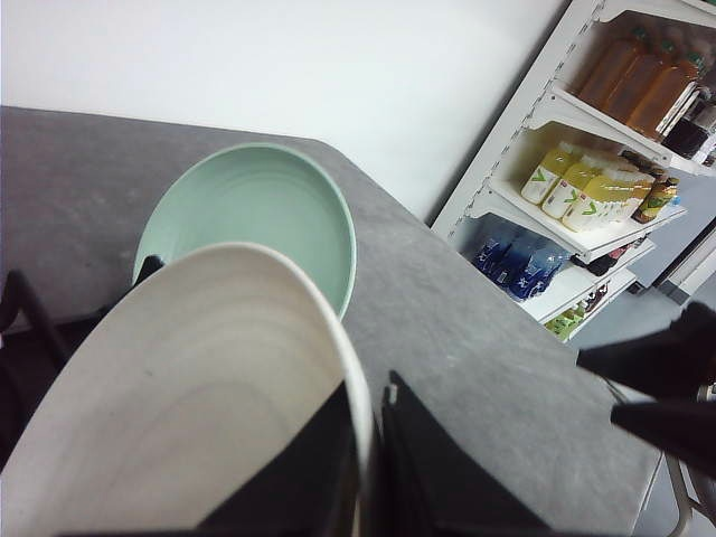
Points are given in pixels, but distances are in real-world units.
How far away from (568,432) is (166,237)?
0.513m

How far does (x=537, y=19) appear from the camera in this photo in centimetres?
124.9

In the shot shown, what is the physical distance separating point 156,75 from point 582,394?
0.739 meters

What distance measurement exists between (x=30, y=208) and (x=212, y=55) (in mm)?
371

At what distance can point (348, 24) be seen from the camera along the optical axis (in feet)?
2.870

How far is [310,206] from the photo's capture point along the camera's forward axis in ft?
1.303

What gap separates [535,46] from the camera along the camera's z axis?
1.331 m

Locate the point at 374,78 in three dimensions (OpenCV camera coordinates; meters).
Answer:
(0.003, -0.374, 1.006)

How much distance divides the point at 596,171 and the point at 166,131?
3.747 ft

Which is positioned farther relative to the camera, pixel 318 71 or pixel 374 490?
pixel 318 71

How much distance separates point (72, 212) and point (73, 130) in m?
0.174

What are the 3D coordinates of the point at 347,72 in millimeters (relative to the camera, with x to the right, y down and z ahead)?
(-47, -364, 947)

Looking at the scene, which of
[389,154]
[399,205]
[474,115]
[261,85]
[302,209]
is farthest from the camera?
[474,115]

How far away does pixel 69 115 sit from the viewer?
2.115 ft

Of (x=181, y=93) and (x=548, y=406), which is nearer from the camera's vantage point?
(x=548, y=406)

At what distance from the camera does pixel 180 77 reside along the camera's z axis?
0.729m

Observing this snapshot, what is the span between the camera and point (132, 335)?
0.185 meters

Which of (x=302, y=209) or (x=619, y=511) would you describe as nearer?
(x=302, y=209)

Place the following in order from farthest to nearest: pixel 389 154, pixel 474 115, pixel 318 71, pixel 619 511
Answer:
pixel 474 115
pixel 389 154
pixel 318 71
pixel 619 511

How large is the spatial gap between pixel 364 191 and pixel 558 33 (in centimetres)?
75.9

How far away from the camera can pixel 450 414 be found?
1.784 ft

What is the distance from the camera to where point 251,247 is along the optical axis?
15.3 centimetres

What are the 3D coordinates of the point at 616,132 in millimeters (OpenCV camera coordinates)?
(622, -345, 1302)
